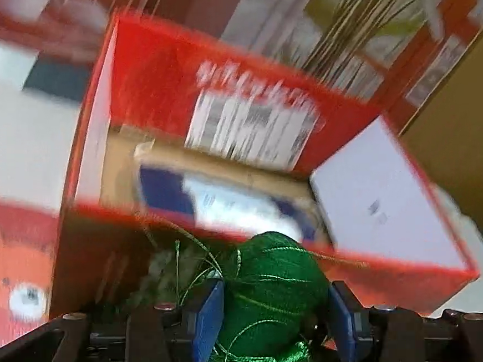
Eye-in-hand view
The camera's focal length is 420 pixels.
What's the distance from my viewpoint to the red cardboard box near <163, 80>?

37.1cm.

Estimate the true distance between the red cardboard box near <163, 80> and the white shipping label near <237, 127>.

9.3cm.

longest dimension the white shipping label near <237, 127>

12.9cm.

